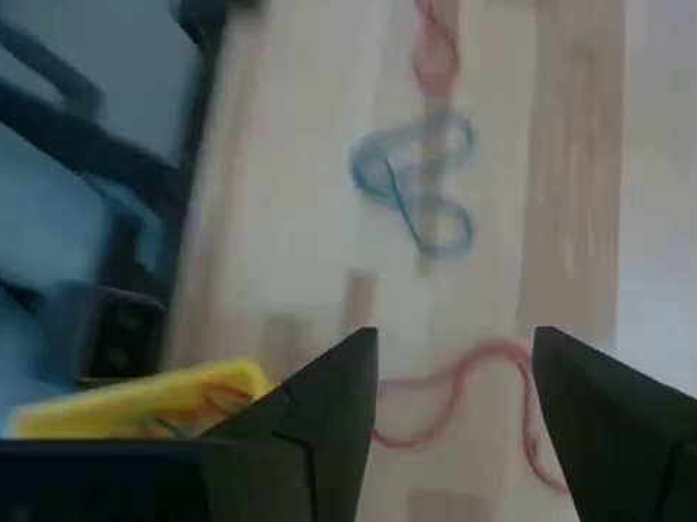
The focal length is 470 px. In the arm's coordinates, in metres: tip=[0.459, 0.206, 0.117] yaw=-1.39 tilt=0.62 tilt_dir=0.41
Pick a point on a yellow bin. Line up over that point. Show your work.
Yellow bin: at (83, 415)
Where the gripper would land: (476, 364)
Error right in the picture ≈ -0.164 m
Error up in the picture ≈ -0.023 m
Picture right, in the arm's axes = (cos(yaw), sin(yaw)) = (cos(-1.39), sin(-1.39)) = (0.180, -0.984)
Picture up, in the arm's axes = (-sin(yaw), cos(yaw)) = (0.984, 0.180)
Move = error right × picture right + error up × picture up = -0.164 × (0.180, -0.984) + (-0.023) × (0.984, 0.180) = (-0.052, 0.157) m
Goal = tip + move = (0.459, 0.206) + (-0.052, 0.157) = (0.407, 0.363) m
Length of the move = √((-0.052)² + 0.157²) = 0.165 m
Already lined up (within 0.02 m)? 0.165 ≥ 0.02, so no
